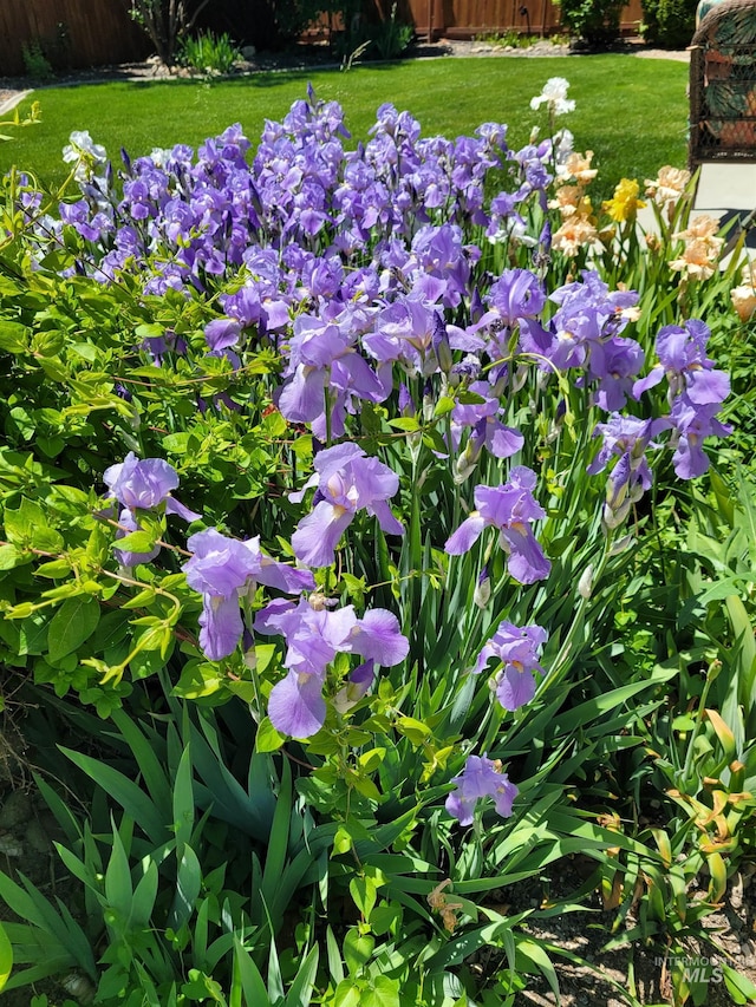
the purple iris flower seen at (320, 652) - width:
130 millimeters.
